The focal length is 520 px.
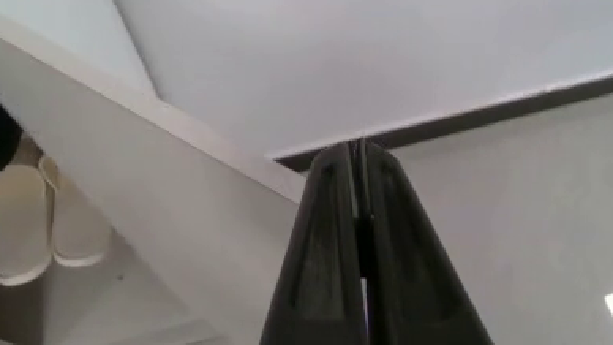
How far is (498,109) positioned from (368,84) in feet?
1.075

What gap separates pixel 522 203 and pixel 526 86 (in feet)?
0.799

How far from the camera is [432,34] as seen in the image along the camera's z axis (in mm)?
867

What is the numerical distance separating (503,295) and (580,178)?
306 mm

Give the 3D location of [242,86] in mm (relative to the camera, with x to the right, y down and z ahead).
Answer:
(-108, -146, 884)

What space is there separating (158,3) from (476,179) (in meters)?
0.699

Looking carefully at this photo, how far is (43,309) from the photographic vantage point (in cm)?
93.7

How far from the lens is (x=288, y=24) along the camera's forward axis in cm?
78.5

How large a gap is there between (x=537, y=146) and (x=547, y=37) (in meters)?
0.248

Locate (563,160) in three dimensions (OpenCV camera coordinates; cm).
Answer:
(53.8, -2.5, 106.7)

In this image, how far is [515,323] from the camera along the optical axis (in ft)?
3.061

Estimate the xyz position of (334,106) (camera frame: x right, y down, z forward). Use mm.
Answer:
(53, -125, 991)

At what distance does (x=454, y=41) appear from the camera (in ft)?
2.947

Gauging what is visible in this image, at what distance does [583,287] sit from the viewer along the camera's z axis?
3.175ft

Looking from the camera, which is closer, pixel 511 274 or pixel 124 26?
pixel 124 26

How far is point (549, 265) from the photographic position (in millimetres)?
988

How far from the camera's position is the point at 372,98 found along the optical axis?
99.1 cm

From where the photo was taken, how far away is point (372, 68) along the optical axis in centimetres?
91.7

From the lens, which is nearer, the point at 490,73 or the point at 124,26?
the point at 124,26

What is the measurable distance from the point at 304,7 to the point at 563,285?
707 millimetres
